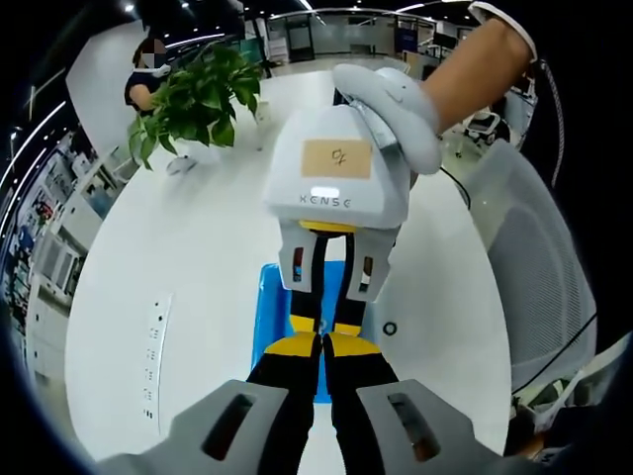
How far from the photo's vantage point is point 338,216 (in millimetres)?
78

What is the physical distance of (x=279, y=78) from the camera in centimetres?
118.2

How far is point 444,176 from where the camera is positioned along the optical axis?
16.11 inches

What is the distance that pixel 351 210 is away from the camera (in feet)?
0.245

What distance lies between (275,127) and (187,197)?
0.363m

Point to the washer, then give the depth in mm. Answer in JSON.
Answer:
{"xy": [390, 329], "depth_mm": 250}

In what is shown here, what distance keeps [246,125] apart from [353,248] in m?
0.734

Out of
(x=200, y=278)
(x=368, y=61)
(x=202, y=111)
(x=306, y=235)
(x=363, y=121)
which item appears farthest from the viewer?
(x=368, y=61)

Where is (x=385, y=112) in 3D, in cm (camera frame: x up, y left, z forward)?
(5.0, -2.6, 7.0)

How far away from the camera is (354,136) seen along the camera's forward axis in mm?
74

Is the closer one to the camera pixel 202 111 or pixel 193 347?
pixel 193 347

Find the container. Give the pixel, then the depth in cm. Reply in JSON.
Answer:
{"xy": [267, 296], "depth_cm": 25.5}

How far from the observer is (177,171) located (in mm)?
539

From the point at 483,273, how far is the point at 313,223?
0.336 meters

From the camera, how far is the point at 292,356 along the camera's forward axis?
0.079m

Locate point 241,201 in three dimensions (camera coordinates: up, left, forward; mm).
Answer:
(79, 168, 417)

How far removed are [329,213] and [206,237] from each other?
372 millimetres

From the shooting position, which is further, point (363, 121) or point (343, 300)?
point (343, 300)

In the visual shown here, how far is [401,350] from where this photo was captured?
231 mm
